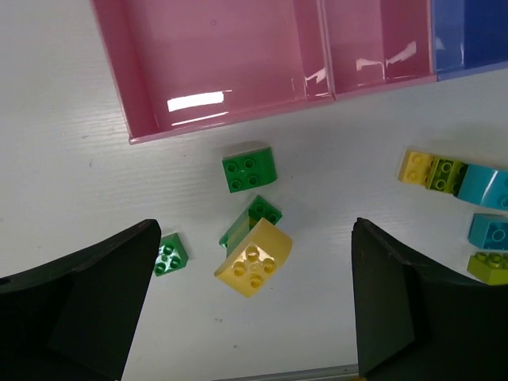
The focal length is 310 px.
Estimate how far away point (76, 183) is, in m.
0.30
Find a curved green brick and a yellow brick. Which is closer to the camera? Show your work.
Curved green brick: pixel (251, 170), depth ≈ 28.6 cm
Yellow brick: pixel (263, 250), depth ≈ 23.6 cm
Depths: 23.6 < 28.6
Closer to the camera: yellow brick
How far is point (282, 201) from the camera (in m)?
0.32
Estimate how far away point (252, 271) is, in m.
0.24
